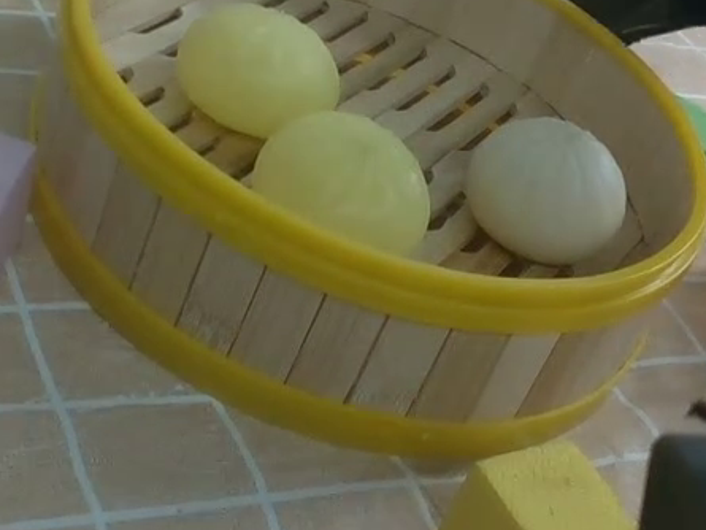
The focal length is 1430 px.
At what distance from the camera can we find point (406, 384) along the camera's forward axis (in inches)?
15.90

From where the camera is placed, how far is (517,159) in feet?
1.51

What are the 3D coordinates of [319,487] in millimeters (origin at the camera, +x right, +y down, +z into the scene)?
(-9, 62, 402)

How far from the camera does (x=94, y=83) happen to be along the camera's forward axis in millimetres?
401

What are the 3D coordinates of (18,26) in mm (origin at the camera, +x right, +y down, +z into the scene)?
(-125, -89, 523)

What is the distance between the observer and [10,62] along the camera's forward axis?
1.652 feet

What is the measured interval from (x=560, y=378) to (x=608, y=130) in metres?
0.14

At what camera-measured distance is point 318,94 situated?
459 mm

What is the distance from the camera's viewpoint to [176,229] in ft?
1.28

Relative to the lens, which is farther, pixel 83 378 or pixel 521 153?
pixel 521 153

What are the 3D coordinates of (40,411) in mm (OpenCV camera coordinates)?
(-85, 40, 385)

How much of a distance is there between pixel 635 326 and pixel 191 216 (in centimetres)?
14.0

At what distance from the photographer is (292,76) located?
454 mm

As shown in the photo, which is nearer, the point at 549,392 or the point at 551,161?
the point at 549,392

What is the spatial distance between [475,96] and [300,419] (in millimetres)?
187

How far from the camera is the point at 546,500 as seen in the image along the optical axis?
0.38 m

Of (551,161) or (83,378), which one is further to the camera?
(551,161)

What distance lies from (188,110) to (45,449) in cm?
13.4

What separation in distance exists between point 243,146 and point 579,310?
120 mm

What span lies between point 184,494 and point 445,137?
18.7cm

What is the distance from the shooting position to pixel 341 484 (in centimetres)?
40.6
